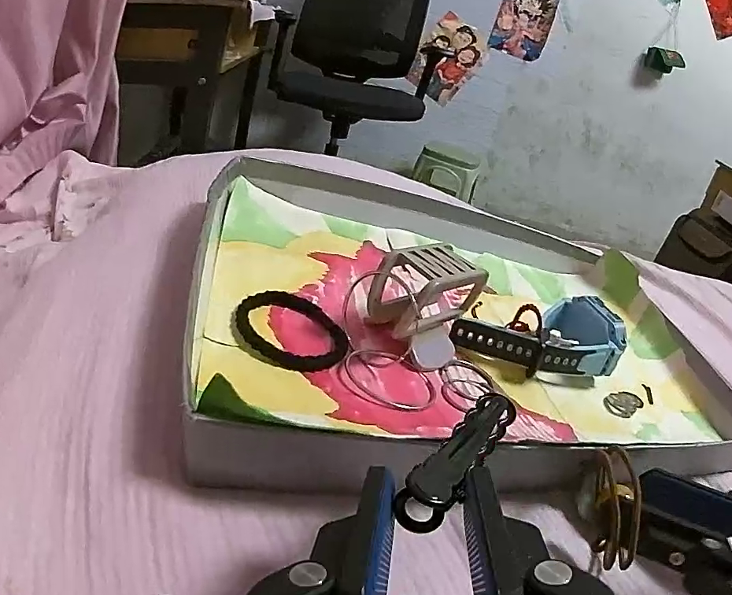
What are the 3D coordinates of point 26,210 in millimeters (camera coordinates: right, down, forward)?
(-435, -124, 500)

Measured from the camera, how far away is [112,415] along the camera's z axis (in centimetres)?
15.9

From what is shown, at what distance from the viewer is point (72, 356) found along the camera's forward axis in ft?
0.589

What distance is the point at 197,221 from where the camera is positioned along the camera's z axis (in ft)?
1.021

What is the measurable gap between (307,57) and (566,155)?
4.239 feet

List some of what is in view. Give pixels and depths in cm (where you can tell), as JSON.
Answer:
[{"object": "desk", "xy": [184, 40], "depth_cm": 76.0}, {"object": "blue watch", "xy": [582, 337]}, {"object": "brown-and-yellow hair band", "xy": [613, 507]}, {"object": "small silver ring", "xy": [623, 403]}, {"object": "office chair", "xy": [357, 40], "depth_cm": 161.0}, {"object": "green stool", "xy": [447, 168], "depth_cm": 185.5}]

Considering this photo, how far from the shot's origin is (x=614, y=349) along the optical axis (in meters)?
0.255

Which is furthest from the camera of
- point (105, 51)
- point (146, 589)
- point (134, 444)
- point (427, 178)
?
point (427, 178)

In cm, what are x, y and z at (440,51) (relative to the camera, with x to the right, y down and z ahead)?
(23.0, -86.3, 152.1)

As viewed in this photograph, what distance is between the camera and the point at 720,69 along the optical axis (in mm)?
1880

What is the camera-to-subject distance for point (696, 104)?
1995mm

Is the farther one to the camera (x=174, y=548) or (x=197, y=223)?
(x=197, y=223)

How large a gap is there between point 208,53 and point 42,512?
0.864 meters

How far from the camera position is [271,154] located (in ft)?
1.737

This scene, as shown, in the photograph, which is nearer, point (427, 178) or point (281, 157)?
point (281, 157)

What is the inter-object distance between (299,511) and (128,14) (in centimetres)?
90.4

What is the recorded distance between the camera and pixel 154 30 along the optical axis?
2.402ft

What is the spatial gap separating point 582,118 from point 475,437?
2334 millimetres
